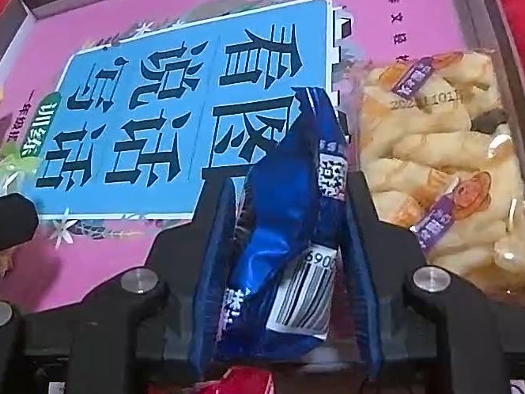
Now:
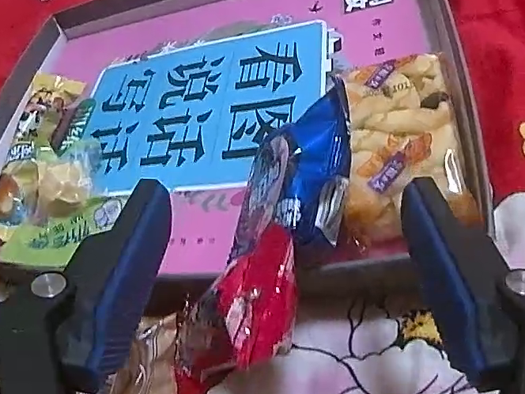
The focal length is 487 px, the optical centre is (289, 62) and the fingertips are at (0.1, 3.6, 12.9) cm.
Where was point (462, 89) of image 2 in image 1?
[512, 92]
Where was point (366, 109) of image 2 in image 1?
[395, 128]
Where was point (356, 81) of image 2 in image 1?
[379, 85]
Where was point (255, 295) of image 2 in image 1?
out of view
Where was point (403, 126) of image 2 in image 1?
[449, 157]
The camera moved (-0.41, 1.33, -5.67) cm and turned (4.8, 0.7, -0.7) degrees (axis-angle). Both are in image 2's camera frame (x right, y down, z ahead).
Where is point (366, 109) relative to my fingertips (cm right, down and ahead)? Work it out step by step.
In image 1: (395, 128)
Lens distortion: small
Without the rotation = (395, 128) rotated by (-4.8, -0.7, 0.7) degrees = (389, 171)
Disparity in y = 171 - 109 = 62 px
Pixels from centre = 171 - 62 = 109 px
Depth = (focal length · move down - pixels from centre · move ahead) / disparity = (487 · 1.33 - 109 · (-5.67)) / 62 = (647.71 - (-618.03)) / 62 = 1265.74 / 62 = 20.4 cm
Right of the camera = (x - centre x) · depth / focal length = (366 - 289) · 20.4 / 487 = 3.2 cm
Down from the camera = (y - centre y) · depth / focal length = (109 - 62) · 20.4 / 487 = 2.0 cm
Offset = (right, down, depth) - fingertips = (3.2, 2.0, 20.4) - (0.1, 3.6, 12.9) = (3.1, -1.6, 7.5) cm
Between the fingers? no
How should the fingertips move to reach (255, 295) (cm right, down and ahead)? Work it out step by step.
In image 1: out of view, so can't triangulate
Depth by eye ≈ 11.1 cm
Right of the camera ≈ -0.8 cm
Down from the camera ≈ 5.8 cm
Offset = (right, down, depth) - fingertips = (-0.8, 5.8, 11.1) - (0.1, 3.6, 12.9) = (-0.9, 2.2, -1.8) cm
Between the fingers? maybe
